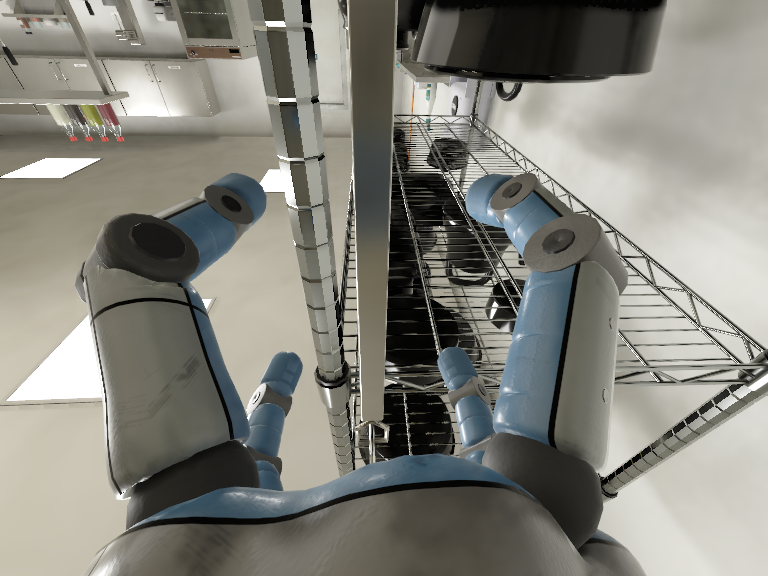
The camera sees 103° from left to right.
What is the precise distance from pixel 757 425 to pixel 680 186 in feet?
1.267

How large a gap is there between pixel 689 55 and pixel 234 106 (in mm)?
4941

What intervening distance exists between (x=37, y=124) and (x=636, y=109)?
663.1 centimetres

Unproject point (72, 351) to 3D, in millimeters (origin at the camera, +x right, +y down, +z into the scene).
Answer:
(-1497, 305, 1467)

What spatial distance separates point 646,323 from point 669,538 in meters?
0.396

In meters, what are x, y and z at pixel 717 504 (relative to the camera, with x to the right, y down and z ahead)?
(0.531, 0.345, 0.486)

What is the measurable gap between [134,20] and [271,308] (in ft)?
13.393

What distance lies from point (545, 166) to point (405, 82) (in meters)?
3.714

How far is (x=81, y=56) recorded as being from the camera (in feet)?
12.308

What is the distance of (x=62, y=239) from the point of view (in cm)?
222.6

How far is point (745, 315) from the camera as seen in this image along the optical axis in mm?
445

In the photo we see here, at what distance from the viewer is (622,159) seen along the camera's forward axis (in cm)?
65.2

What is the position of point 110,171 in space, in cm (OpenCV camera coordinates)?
(-292.5, -124.6, 326.3)

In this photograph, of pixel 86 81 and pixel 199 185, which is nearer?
pixel 199 185

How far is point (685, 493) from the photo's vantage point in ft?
1.756

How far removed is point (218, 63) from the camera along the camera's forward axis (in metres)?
3.872

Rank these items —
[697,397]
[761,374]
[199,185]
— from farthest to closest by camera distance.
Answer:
[199,185]
[697,397]
[761,374]

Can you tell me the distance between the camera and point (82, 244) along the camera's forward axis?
2.182m

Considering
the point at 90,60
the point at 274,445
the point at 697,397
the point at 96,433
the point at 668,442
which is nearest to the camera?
the point at 274,445

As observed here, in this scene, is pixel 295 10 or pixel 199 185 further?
pixel 199 185

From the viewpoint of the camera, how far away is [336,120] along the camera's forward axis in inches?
171.76

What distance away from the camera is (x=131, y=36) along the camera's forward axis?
131.38 inches
